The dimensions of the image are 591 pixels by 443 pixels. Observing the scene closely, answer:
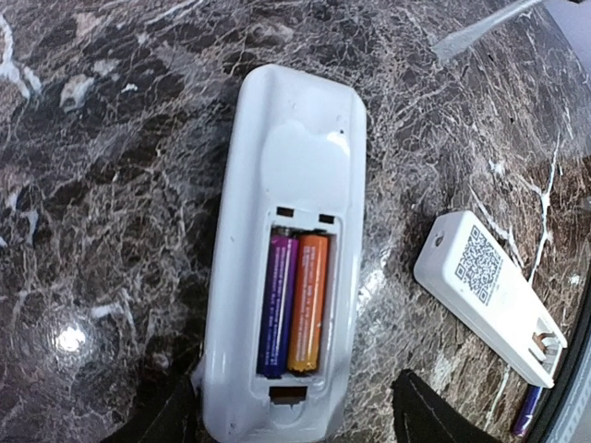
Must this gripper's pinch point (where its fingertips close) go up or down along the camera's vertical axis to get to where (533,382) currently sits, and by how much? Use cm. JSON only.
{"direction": "down", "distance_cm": 5.0}

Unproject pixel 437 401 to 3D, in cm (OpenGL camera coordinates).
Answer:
(4.0, -4.7, -6.8)

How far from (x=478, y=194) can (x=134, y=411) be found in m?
0.191

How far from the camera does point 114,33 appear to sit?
0.102 metres

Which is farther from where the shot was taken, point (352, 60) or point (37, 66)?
point (352, 60)

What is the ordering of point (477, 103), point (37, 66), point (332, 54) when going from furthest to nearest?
1. point (477, 103)
2. point (332, 54)
3. point (37, 66)

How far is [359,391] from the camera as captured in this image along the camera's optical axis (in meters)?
0.116

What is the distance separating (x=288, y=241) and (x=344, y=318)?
0.031 metres

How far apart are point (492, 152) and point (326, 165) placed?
0.134 meters

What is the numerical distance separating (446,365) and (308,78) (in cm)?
14.3

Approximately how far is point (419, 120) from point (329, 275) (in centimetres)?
10.0

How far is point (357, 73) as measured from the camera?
137 millimetres

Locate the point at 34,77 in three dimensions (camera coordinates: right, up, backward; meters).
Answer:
(-0.102, 0.059, -0.090)

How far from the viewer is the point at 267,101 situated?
0.098 metres

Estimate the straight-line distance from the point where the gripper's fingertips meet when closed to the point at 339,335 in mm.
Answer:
23

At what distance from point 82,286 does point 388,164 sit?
5.14 inches

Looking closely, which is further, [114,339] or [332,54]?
[332,54]

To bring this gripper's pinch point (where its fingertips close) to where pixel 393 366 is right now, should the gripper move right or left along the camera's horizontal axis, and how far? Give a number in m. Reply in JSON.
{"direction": "right", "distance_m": 0.043}

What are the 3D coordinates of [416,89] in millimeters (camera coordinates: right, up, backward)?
(69, 71, -149)

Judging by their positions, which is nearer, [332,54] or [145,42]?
[145,42]

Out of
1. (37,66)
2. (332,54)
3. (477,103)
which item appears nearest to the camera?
(37,66)

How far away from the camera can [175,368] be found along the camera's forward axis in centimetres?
9.6

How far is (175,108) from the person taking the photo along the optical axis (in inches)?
4.24

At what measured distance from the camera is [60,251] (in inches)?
3.47

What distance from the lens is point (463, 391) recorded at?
0.439 ft

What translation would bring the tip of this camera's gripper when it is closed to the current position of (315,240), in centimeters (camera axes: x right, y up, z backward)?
(0.6, 4.9, -0.3)

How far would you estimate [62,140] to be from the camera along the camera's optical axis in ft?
0.303
